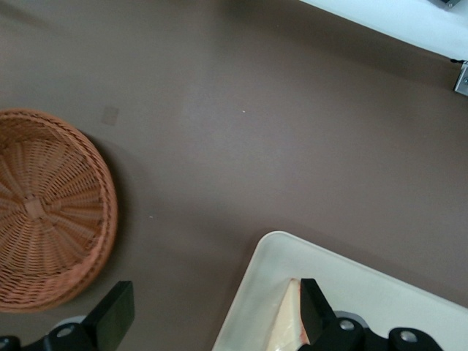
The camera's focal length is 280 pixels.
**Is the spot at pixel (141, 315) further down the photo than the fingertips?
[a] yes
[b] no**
a

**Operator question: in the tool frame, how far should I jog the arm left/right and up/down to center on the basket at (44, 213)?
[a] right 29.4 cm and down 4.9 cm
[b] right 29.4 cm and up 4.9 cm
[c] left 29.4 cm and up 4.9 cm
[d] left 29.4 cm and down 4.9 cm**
d

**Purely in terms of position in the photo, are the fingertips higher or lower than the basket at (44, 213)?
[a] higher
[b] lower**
b

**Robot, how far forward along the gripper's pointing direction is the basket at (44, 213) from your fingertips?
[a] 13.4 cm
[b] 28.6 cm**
b

